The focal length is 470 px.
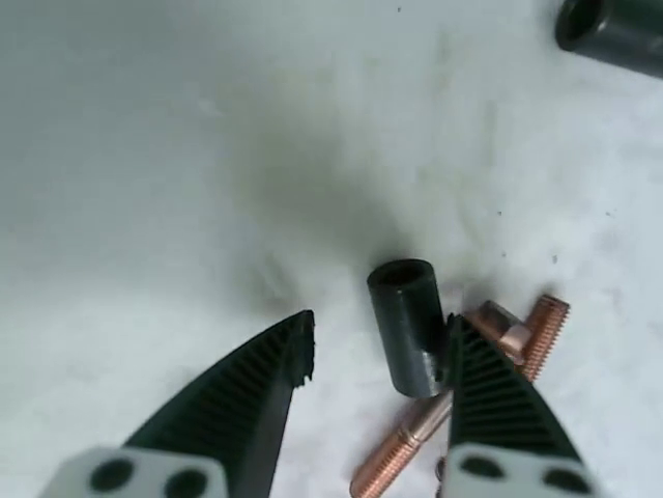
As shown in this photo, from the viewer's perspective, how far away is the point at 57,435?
0.136 m

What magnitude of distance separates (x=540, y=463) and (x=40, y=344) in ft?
0.411

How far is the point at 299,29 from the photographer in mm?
121

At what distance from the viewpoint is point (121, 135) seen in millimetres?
116

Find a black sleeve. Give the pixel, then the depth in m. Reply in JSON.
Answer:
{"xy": [410, 328], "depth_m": 0.136}

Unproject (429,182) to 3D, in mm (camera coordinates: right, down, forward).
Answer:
(27, -21, 144)

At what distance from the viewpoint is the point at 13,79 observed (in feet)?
0.350

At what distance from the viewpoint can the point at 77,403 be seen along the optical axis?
135mm

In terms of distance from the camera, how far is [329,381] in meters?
0.156

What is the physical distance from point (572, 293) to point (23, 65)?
0.182 m

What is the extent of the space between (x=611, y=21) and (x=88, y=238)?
15.2 cm

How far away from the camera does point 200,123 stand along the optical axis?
12.0 cm

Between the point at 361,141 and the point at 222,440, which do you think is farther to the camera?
the point at 361,141

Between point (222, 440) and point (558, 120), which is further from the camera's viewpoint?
point (558, 120)

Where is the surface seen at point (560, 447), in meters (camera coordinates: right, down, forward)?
(0.038, 0.034, 0.081)

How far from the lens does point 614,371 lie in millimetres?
195

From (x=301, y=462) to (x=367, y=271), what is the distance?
7.2cm
